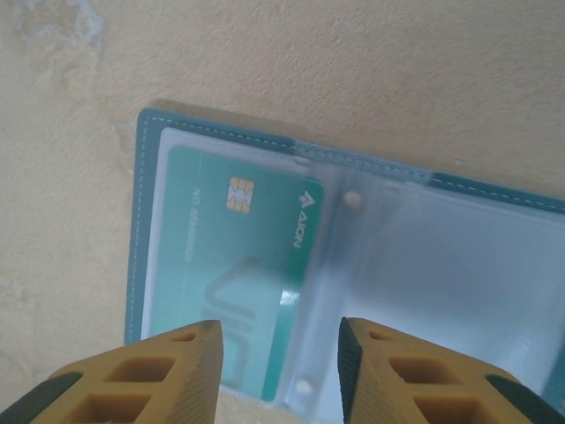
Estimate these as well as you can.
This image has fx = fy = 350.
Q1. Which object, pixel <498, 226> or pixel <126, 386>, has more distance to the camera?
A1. pixel <498, 226>

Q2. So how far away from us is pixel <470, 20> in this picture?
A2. 0.095 metres

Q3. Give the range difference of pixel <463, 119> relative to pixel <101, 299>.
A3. -0.056 metres

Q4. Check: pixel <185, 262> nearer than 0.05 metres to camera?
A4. no

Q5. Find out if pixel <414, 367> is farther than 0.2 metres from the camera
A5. no

